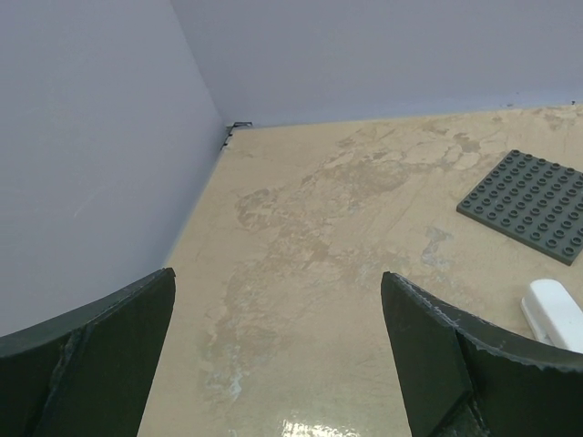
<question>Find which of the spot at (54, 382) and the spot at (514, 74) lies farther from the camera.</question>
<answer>spot at (514, 74)</answer>
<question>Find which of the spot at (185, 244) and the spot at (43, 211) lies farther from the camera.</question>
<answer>spot at (185, 244)</answer>
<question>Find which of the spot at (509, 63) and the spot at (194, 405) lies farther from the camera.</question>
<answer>spot at (509, 63)</answer>
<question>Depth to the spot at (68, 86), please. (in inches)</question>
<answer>15.7</answer>
